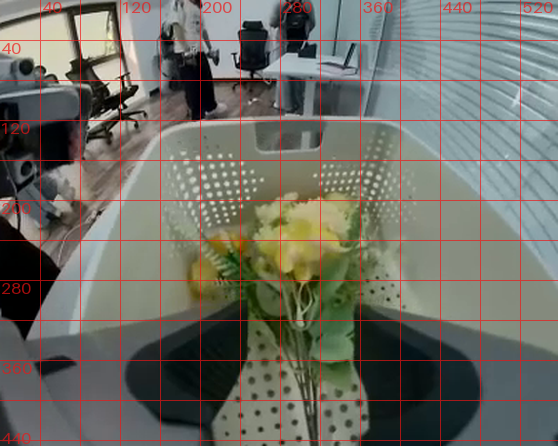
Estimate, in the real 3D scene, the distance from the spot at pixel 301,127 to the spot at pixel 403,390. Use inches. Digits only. 8.3
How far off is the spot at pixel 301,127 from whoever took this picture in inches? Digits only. 7.8
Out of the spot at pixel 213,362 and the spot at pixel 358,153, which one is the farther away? spot at pixel 358,153
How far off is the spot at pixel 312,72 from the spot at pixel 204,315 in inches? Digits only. 56.8
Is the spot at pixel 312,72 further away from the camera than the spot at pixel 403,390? Yes.
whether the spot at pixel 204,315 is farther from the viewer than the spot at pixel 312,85 No.
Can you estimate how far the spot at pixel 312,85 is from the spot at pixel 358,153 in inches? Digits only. 51.5
